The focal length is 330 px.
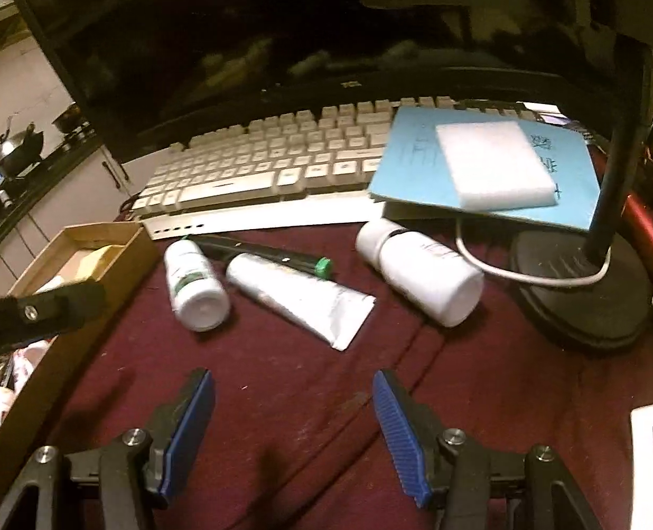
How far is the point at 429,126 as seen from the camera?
0.246 metres

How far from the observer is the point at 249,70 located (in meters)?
0.294

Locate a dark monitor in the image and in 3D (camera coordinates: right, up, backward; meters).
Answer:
[297,25], at (-0.021, 0.231, -0.250)

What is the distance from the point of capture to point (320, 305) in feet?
0.602

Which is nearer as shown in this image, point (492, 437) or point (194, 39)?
point (492, 437)

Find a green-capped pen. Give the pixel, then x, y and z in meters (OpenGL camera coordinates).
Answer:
(267,252), at (-0.041, 0.009, -0.223)

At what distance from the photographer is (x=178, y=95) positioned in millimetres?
320

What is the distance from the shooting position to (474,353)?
0.150 m

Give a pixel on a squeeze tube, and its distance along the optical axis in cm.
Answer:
(305, 302), 18.7 cm

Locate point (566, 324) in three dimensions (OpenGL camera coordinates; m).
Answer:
(0.125, -0.027, -0.133)

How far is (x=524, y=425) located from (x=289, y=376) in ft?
0.404

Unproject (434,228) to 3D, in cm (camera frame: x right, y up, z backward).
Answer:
(7.7, 2.6, -22.2)

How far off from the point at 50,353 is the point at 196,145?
28.8cm

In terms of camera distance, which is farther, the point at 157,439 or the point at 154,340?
the point at 154,340

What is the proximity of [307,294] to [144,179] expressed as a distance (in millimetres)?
1272

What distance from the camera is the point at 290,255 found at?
21.8 cm

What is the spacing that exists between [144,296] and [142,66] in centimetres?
27.5

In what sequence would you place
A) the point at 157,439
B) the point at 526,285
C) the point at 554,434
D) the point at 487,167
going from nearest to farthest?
1. the point at 157,439
2. the point at 554,434
3. the point at 526,285
4. the point at 487,167

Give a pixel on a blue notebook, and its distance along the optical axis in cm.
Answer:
(413, 159), 22.8 cm

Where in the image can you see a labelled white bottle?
(194, 291)

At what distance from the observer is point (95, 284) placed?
12.0cm

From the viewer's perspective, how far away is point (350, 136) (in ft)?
0.926
